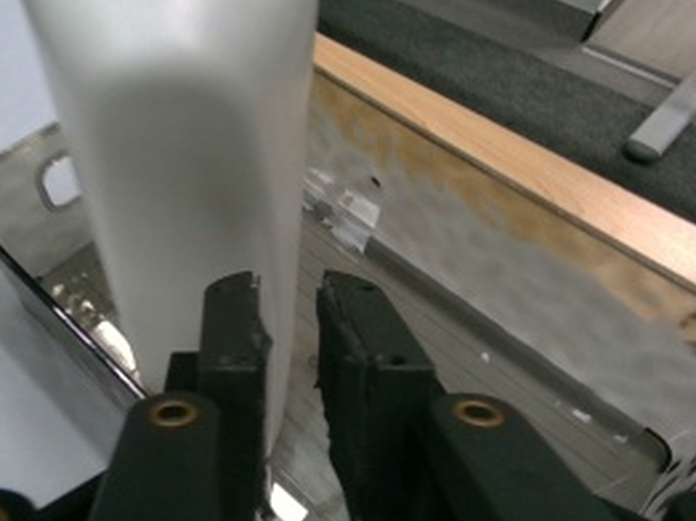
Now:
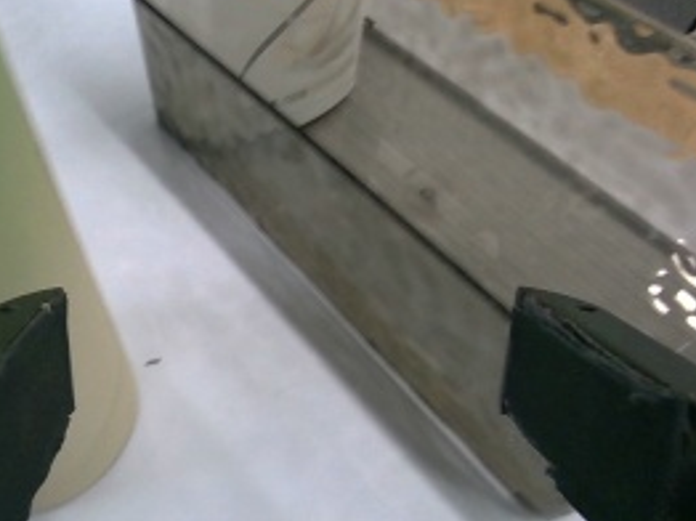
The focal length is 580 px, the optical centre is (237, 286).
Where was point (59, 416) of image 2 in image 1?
on the gripper
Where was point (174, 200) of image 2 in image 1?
[45, 401]
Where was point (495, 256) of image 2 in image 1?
hidden
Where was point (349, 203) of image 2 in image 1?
hidden
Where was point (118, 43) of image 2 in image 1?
out of view
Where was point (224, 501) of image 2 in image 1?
out of view
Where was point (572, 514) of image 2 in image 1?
out of view
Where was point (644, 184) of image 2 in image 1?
[540, 326]
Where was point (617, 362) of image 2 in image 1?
on the gripper
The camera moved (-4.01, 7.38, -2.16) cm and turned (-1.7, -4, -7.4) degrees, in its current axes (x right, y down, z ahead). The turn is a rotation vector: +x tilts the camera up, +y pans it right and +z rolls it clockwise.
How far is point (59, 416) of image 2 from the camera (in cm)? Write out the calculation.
Same point in image 1: it moves with the camera, so can't triangulate
Depth ≈ 9.0 cm
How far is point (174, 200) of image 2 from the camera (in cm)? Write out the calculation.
Same point in image 1: (45, 401)
Lens distortion: small
Corrected for the turn = (45, 401) rotated by (1.7, 4, 7.4) degrees = (78, 359)
Disparity in y = 359 - 200 = 159 px
Pixels from centre = 359 - 286 = 73 px
Depth = (focal length * move down - pixels from centre * move ahead) / disparity = (580 * 7.38 - 73 * (-2.16)) / 159 = (4280.4 - (-157.68)) / 159 = 4438.08 / 159 = 27.9 cm
